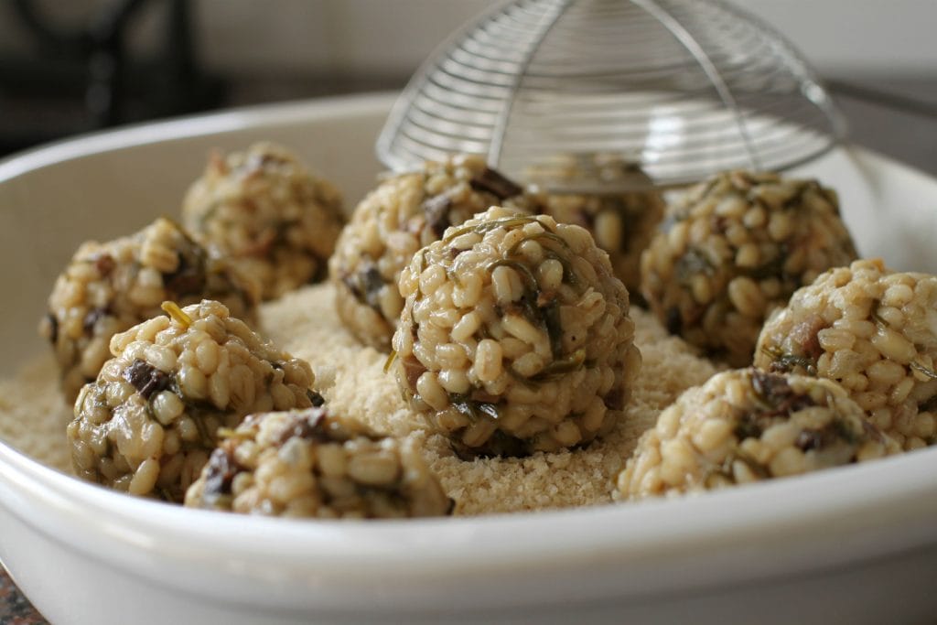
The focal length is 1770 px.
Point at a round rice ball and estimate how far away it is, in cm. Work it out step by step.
Pixel: (750, 434)
Edge pixels: (630, 459), (863, 414)
Span in pixels = √((863 − 630)² + (459 − 414)²) = 237 px
True span ≈ 4.4 cm
Depth = focal length × true span ÷ span in pixels = 1770 × 4.4 ÷ 237 = 32.9 cm
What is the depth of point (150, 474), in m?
0.36
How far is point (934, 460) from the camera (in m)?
0.30
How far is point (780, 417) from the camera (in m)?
0.33
